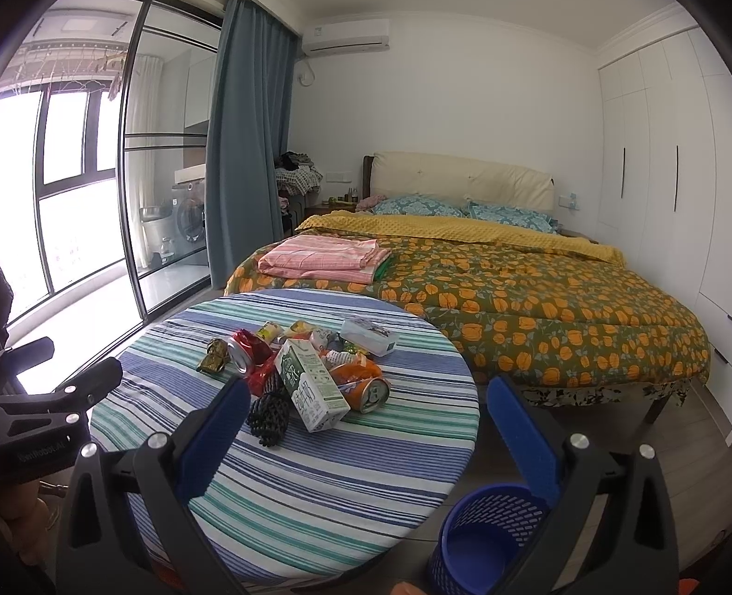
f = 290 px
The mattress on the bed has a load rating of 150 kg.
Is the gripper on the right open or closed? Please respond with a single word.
Open
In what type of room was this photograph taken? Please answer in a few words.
A bedroom
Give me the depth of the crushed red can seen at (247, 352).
I'd say 37.2 cm.
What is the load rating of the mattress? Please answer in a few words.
150 kg
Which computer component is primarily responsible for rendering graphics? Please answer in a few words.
The graphics processing unit
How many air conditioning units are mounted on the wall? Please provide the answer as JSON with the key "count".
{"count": 1}
